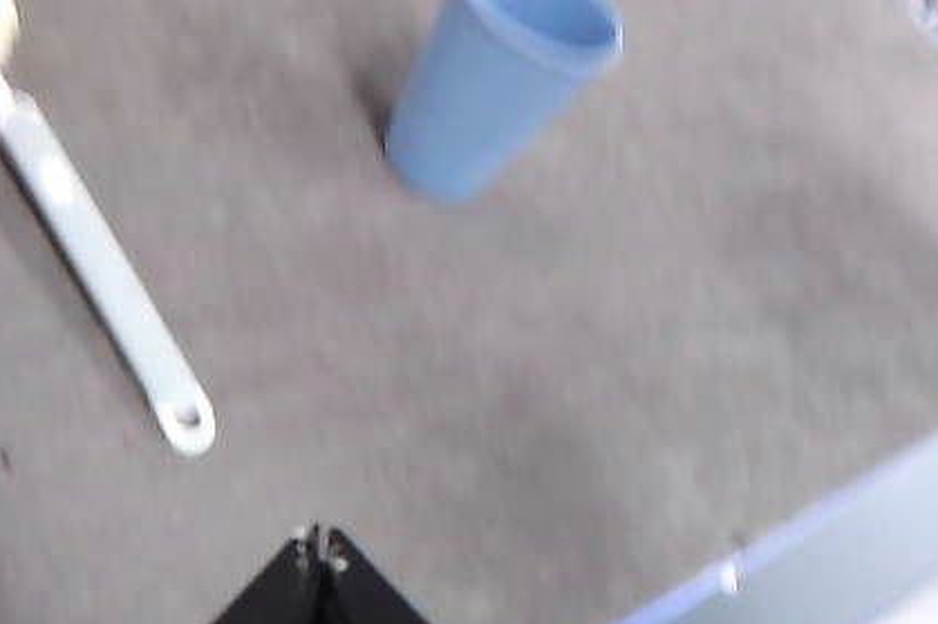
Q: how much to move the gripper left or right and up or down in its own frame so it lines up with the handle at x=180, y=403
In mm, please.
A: 51 millimetres to the left, 74 millimetres down
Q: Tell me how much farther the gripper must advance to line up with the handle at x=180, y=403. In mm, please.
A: ~228 millimetres
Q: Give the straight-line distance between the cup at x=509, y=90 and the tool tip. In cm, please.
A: ~35.6 centimetres
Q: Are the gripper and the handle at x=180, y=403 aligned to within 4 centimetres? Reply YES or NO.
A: NO
